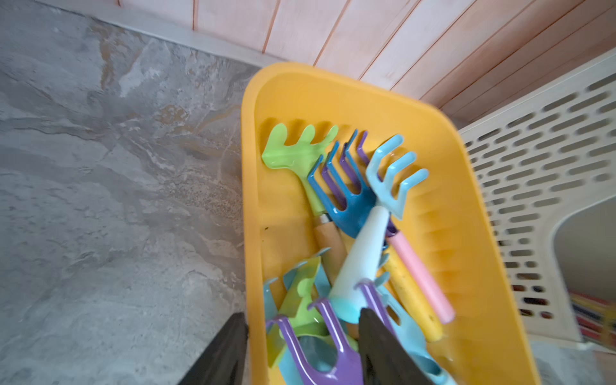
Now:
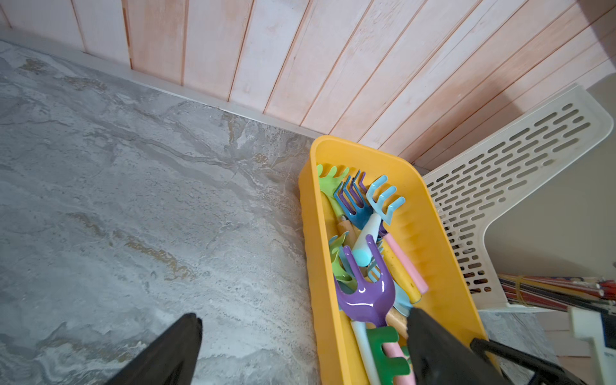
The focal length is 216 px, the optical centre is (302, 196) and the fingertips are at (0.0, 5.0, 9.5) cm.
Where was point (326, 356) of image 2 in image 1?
out of view
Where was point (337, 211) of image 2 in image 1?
[315, 206]
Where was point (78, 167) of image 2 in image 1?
out of view
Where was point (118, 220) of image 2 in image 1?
out of view
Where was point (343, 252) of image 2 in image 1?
[315, 301]
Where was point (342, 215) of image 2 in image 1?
[322, 213]
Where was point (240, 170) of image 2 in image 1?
[123, 142]
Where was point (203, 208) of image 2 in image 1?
[23, 231]
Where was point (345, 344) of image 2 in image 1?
out of view
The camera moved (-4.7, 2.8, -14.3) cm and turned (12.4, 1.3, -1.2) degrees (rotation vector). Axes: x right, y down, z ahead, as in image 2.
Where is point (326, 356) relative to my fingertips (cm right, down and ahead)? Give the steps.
In image 1: out of view, so can't triangulate
Estimated depth ~ 21.0 cm
Right of the camera ~ 2.3 cm
Down from the camera ~ 14.5 cm
From the fingertips = (right, down, depth) - fingertips = (2.3, 14.5, 21.0) - (0.0, 5.0, 9.5) = (2.3, 9.5, 11.5) cm
If I closed now, would that point be between the fingertips? no
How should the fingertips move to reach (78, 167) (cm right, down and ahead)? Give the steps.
In image 1: out of view, so can't triangulate
Estimated depth ~ 21.6 cm
Right of the camera ~ -22.4 cm
Down from the camera ~ -2.7 cm
From the fingertips = (right, down, depth) - fingertips = (-22.4, -2.7, 21.6) - (0.0, 5.0, 9.5) = (-22.4, -7.7, 12.1) cm
If I closed now, would that point be between the fingertips? no
